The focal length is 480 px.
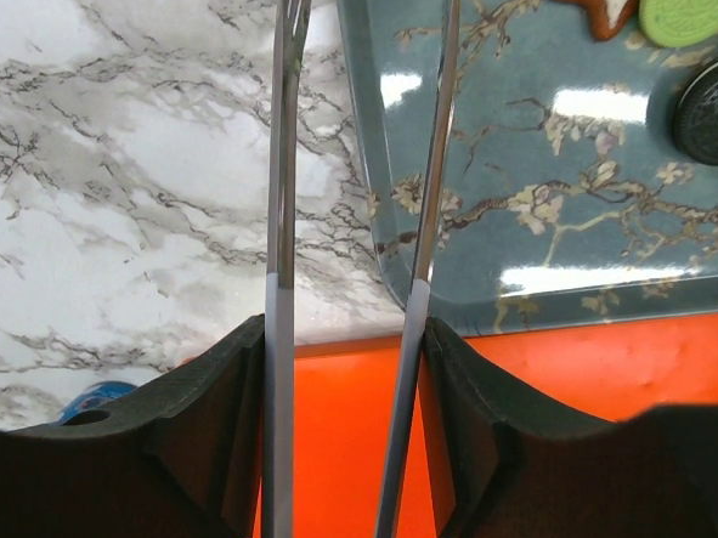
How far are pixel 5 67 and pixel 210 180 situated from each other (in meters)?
0.114

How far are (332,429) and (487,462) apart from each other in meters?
0.232

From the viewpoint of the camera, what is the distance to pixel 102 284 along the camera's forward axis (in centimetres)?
27.0

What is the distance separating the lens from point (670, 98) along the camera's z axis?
0.204m

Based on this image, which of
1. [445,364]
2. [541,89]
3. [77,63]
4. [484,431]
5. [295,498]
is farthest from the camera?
[295,498]

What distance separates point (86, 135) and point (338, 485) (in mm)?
245

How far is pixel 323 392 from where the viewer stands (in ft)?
0.904

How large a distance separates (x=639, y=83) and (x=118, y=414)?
0.756 ft

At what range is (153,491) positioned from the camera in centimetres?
6.3

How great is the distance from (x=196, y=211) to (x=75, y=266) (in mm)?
81

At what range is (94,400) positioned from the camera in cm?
27.4

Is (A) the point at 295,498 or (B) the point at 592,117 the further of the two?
(A) the point at 295,498

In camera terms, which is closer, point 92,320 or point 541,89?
point 541,89

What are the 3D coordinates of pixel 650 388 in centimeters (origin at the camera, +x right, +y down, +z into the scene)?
(15.8, 6.4, 25.3)

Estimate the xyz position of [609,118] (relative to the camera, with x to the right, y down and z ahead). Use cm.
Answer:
(11.2, -6.8, 20.9)

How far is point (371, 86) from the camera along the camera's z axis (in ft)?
0.708

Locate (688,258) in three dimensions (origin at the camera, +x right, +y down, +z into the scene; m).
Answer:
(0.160, -0.005, 0.226)

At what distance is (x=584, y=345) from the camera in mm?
249

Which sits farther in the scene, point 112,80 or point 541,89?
point 112,80

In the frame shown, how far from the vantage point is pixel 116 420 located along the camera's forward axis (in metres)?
0.070

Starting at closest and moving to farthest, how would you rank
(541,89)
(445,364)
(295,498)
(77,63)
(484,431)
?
(484,431) → (445,364) → (541,89) → (77,63) → (295,498)

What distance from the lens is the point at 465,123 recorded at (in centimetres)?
21.8

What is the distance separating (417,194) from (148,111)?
0.139 meters
